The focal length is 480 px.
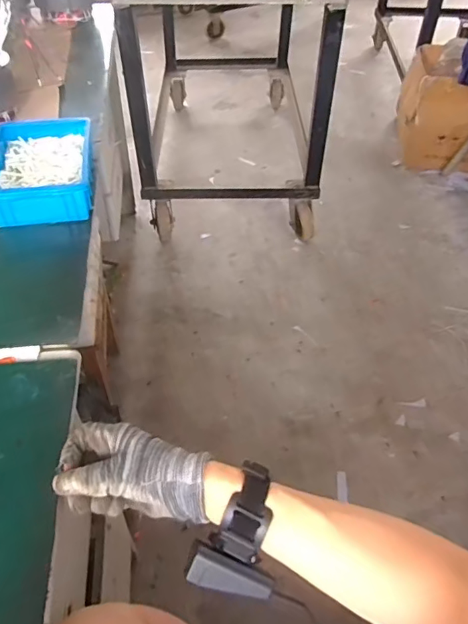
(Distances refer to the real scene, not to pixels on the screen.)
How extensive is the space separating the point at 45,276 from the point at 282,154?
62.75 inches

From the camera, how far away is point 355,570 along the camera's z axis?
376 mm

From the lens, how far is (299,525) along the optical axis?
1.289ft

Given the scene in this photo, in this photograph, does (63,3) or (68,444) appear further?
(63,3)

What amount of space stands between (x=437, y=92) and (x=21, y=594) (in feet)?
6.186

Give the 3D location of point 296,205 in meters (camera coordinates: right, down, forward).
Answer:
(0.207, -0.354, 1.569)

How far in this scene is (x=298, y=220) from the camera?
162.6cm

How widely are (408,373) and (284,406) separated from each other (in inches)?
14.33

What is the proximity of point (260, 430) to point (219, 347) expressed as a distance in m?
0.266

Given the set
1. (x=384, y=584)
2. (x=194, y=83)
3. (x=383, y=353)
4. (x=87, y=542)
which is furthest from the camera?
(x=194, y=83)

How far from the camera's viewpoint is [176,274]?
1.559 metres

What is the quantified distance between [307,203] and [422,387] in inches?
25.75

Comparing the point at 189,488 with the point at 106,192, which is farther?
the point at 106,192

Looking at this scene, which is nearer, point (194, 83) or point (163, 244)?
point (163, 244)

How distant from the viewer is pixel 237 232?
5.551 ft

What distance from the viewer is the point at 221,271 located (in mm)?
1566

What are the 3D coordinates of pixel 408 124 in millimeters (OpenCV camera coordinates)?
(673, -727, 1812)

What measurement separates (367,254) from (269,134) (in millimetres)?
801

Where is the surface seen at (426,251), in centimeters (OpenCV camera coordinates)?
(66.9, -21.7, 168.6)

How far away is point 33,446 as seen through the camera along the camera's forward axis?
1.460 feet

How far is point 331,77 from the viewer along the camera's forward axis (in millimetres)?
1235

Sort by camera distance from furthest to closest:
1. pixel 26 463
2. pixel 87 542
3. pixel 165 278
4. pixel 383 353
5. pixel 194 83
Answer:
pixel 194 83 > pixel 165 278 > pixel 383 353 > pixel 87 542 > pixel 26 463

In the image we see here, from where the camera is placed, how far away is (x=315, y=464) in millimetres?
1179
